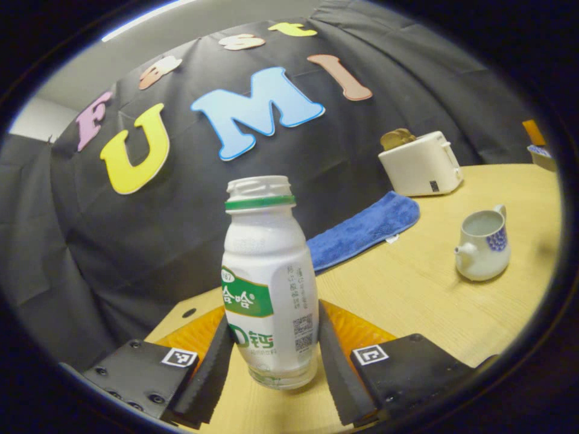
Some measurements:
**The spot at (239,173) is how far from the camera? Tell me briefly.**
552 millimeters from the camera.

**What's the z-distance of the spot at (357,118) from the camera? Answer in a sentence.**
It's about 567 millimeters away.

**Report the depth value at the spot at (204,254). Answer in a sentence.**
I'd estimate 571 millimeters.

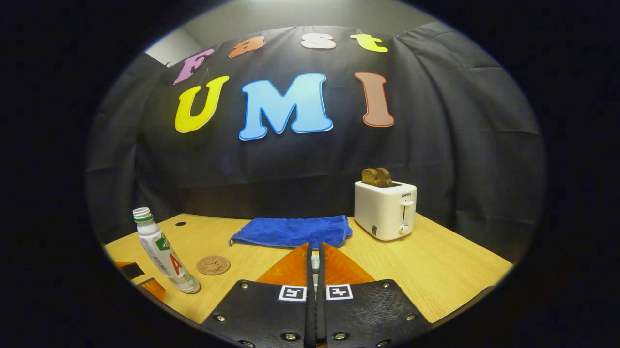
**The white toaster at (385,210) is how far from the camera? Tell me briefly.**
335 millimeters from the camera.

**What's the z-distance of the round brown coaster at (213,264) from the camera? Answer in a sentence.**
It's about 260 millimeters away.

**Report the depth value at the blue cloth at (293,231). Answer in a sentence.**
I'd estimate 417 millimeters.

